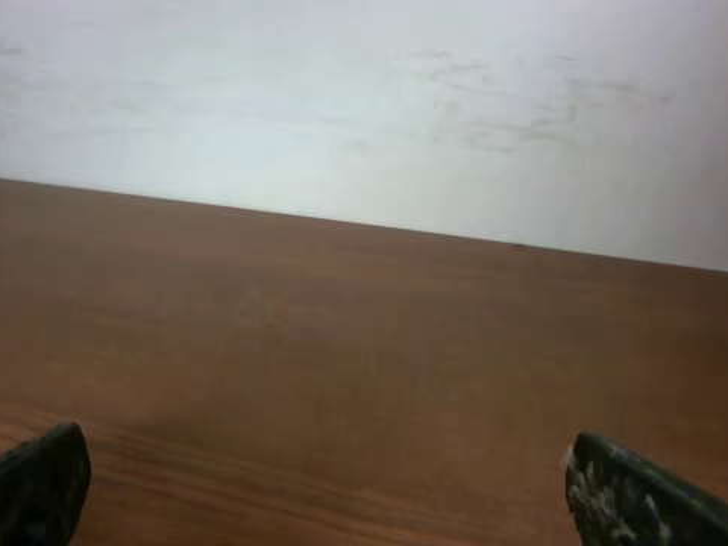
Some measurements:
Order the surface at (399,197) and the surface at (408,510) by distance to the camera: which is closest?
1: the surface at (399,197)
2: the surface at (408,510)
2
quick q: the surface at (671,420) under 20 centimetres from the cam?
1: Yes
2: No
2
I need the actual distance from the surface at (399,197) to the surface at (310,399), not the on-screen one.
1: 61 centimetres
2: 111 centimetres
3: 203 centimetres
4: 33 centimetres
4
